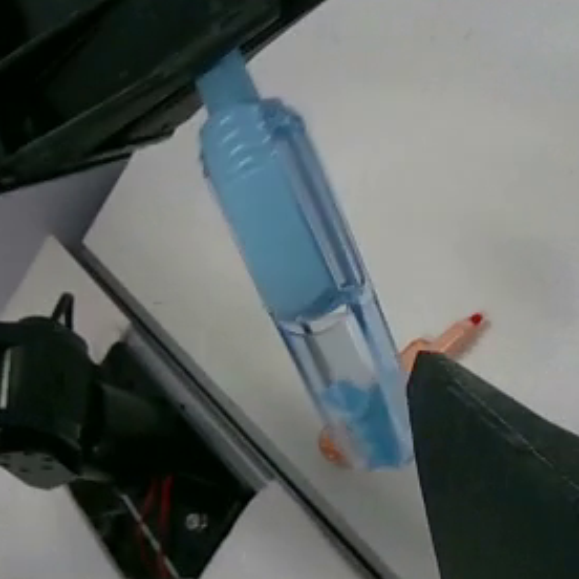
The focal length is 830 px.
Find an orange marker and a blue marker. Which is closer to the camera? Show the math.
Orange marker: at (460, 334), depth ≈ 41.4 cm
Blue marker: at (261, 160), depth ≈ 17.2 cm
Comparison: 17.2 < 41.4
Closer to the camera: blue marker
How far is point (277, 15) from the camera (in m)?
0.16
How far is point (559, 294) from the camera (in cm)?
39.1
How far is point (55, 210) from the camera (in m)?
0.78
